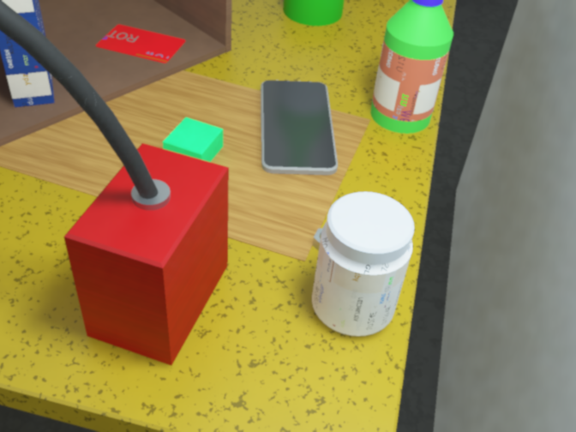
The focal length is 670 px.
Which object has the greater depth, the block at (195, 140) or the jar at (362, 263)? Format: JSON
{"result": "block"}
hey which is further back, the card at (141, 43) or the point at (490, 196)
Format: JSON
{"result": "point at (490, 196)"}
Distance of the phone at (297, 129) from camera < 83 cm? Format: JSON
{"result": true}
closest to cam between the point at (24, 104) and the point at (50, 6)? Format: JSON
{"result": "point at (24, 104)"}
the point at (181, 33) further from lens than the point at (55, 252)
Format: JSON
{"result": true}
